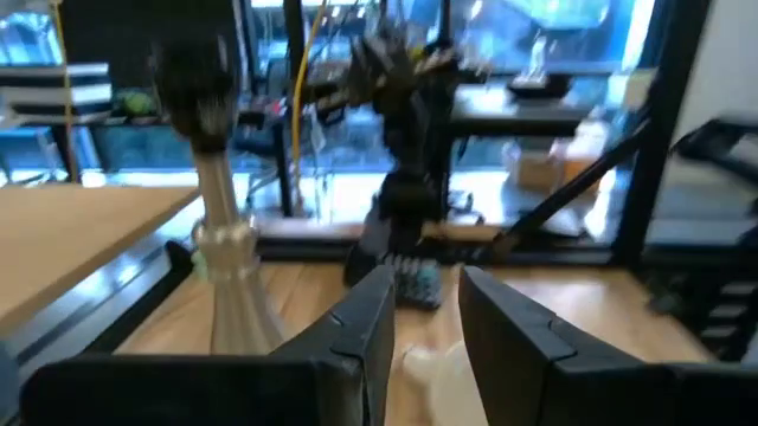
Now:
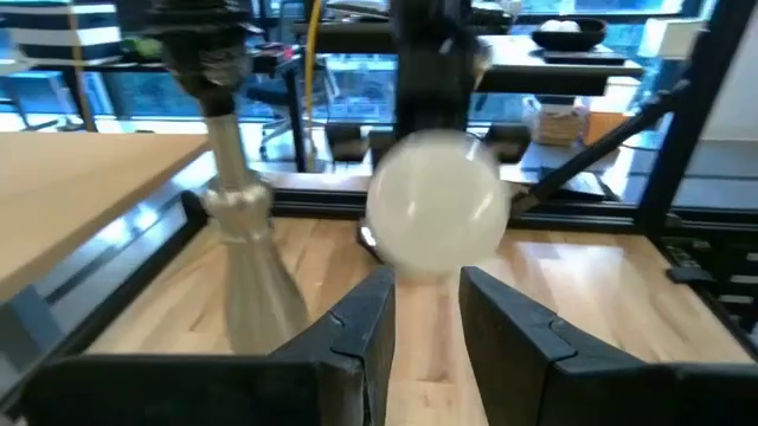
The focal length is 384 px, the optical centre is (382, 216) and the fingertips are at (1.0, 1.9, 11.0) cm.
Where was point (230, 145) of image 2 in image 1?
[221, 182]
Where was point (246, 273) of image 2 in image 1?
[233, 310]
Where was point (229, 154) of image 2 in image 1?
[219, 191]
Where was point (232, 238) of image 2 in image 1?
[219, 276]
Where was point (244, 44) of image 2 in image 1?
[235, 96]
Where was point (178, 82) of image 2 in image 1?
[171, 125]
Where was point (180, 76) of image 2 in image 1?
[173, 119]
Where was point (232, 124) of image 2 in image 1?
[223, 163]
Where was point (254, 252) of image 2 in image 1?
[241, 289]
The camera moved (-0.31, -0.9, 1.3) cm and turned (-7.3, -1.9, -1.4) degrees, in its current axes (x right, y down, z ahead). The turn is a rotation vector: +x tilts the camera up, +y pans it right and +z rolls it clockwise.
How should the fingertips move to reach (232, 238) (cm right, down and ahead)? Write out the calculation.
Same point in image 1: (219, 276)
Lens distortion: small, but there's too little parallax to triangulate reliably
Depth by eye ≈ 22.9 cm
Right of the camera = (x - centre x) · depth / focal length = (232 - 382) · 22.9 / 384 = -8.9 cm
Down from the camera = (y - centre y) · depth / focal length = (238 - 216) · 22.9 / 384 = 1.3 cm
Offset = (right, down, depth) - fingertips = (-8.9, 1.3, 22.9) - (1.0, 1.9, 11.0) = (-9.9, -0.6, 11.9) cm
Between the fingers? no
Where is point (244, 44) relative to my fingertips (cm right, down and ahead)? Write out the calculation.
Same point in image 1: (235, 96)
Lens distortion: small
With the camera's turn undone = (235, 96) rotated by (7.3, 1.9, 1.4) degrees = (246, 38)
Parallax in y = 38 - 44 = -6 px, too small to triangulate
Depth by eye ≈ 18.8 cm
Right of the camera = (x - centre x) · depth / focal length = (244 - 382) · 18.8 / 384 = -6.8 cm
Down from the camera = (y - centre y) · depth / focal length = (44 - 216) · 18.8 / 384 = -8.4 cm
Offset = (right, down, depth) - fingertips = (-6.8, -8.4, 18.8) - (1.0, 1.9, 11.0) = (-7.8, -10.3, 7.8) cm
Between the fingers? no
